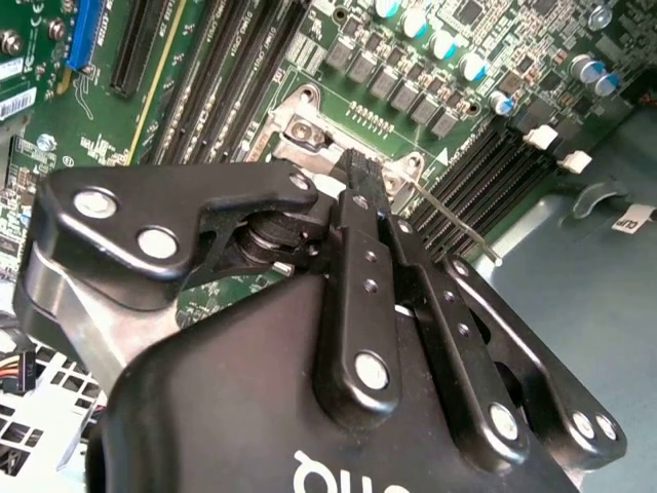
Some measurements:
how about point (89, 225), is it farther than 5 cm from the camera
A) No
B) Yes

B)

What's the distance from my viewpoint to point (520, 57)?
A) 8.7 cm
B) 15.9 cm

B)

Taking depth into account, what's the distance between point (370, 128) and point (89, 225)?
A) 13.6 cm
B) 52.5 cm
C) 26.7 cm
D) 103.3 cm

A)

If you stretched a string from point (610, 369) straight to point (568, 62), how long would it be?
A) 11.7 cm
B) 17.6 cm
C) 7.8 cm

A)

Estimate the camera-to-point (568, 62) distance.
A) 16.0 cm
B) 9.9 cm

A)

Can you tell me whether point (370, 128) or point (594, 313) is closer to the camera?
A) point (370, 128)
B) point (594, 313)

B)

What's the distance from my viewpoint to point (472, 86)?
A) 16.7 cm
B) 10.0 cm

A)

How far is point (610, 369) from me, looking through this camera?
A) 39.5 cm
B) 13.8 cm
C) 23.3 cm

B)

